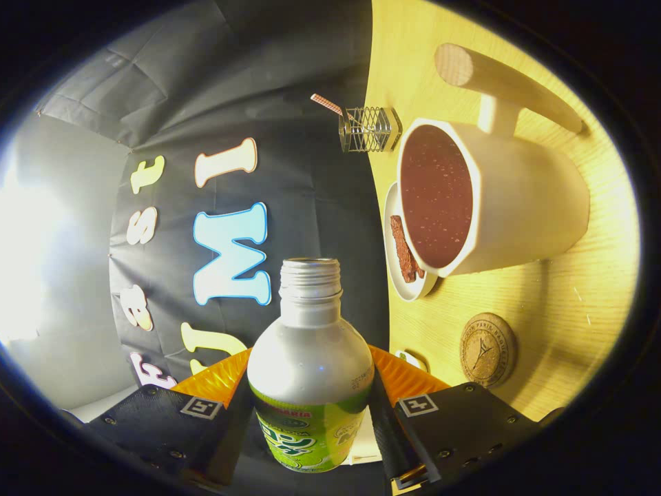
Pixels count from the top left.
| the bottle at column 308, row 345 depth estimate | 3.5 in |
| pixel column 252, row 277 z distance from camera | 24.4 in |
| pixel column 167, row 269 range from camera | 26.5 in |
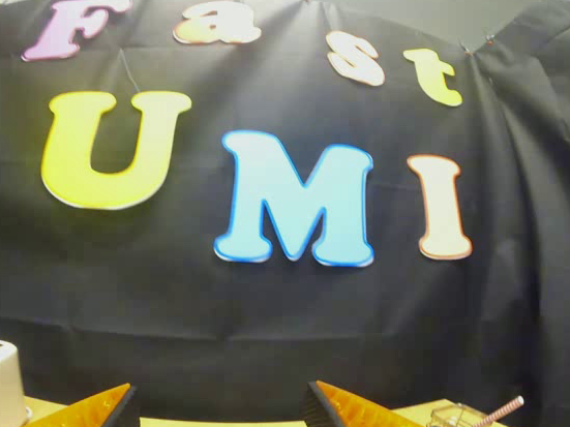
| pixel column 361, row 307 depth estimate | 25.2 in |
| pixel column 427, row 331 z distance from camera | 26.5 in |
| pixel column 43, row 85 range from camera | 23.4 in |
